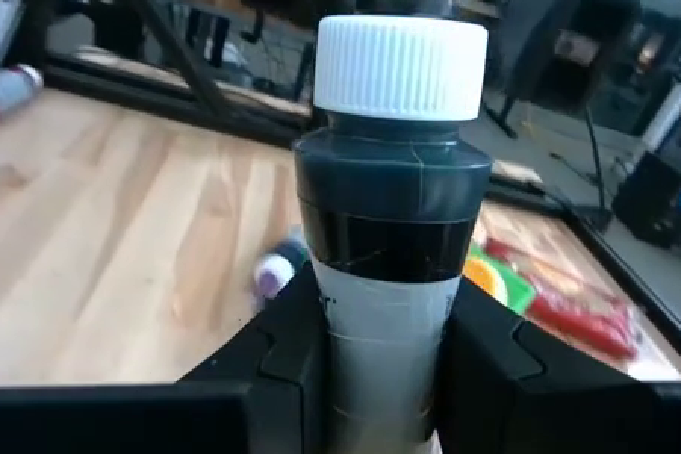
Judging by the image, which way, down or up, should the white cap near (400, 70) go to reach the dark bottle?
down
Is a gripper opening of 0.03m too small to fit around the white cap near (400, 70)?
no
